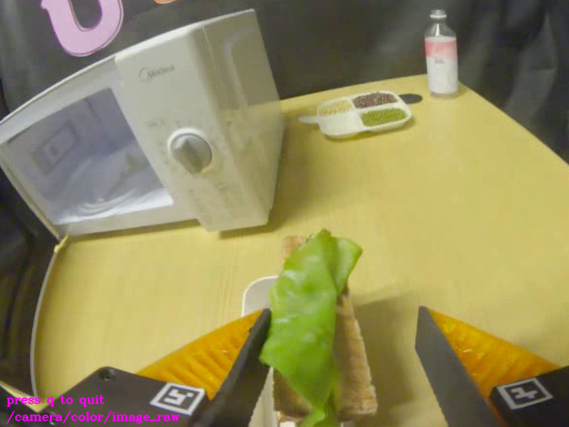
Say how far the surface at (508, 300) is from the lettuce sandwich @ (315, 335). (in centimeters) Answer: 19.6 cm.
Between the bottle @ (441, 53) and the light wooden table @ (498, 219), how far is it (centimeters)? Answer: 35.9 cm.
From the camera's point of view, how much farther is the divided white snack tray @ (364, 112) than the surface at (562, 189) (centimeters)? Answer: 23.3 cm.
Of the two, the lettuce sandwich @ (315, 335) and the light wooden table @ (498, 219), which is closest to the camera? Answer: The lettuce sandwich.
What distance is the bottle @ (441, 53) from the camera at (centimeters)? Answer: 42.1 cm.
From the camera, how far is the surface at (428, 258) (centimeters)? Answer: 26.9 cm.
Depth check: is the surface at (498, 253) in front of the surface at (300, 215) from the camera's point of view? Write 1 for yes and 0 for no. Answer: 1
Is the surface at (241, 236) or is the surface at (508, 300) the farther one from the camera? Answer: The surface at (241, 236).
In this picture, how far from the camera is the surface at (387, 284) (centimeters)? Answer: 26.3 cm.
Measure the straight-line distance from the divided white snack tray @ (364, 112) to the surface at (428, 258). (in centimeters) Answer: 33.3 cm.
